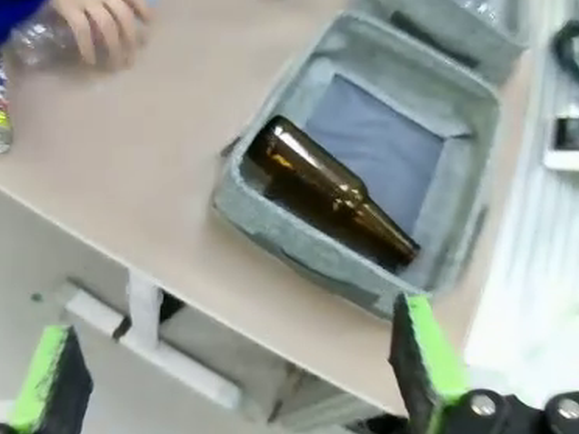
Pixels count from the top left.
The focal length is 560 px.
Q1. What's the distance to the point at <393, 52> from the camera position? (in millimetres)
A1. Roughly 632 mm.

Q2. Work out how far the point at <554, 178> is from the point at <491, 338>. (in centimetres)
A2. approx 31.6 cm

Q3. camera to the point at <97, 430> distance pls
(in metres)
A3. It's about 1.203 m away.

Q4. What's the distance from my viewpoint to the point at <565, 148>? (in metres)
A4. 0.859 m.

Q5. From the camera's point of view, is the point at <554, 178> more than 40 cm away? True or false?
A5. true

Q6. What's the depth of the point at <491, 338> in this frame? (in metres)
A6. I'd estimate 0.719 m.

